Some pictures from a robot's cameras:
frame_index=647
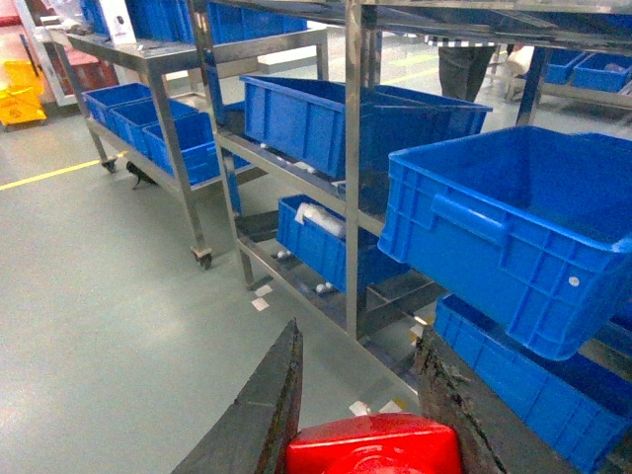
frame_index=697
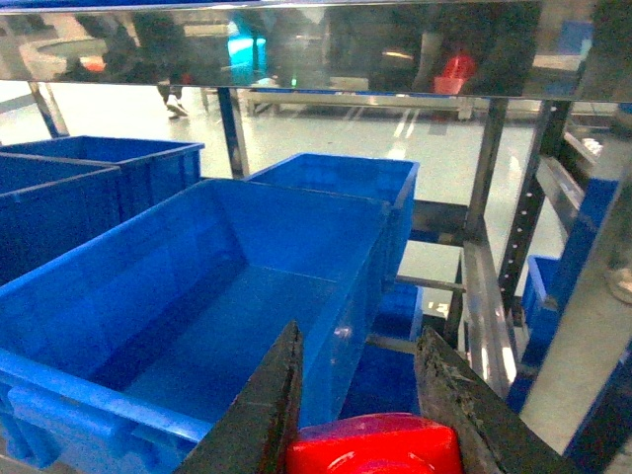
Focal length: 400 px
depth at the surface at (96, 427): 10.4 in
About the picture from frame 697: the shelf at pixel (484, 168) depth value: 35.2 in
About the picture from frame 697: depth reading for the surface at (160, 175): 39.8 in
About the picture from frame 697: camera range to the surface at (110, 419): 10.4 in
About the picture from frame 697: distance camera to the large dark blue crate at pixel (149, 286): 22.0 in
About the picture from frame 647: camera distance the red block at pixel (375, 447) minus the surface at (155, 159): -68.1 in
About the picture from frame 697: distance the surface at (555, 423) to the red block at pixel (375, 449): 10.7 in
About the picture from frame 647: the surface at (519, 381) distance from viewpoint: 33.1 in
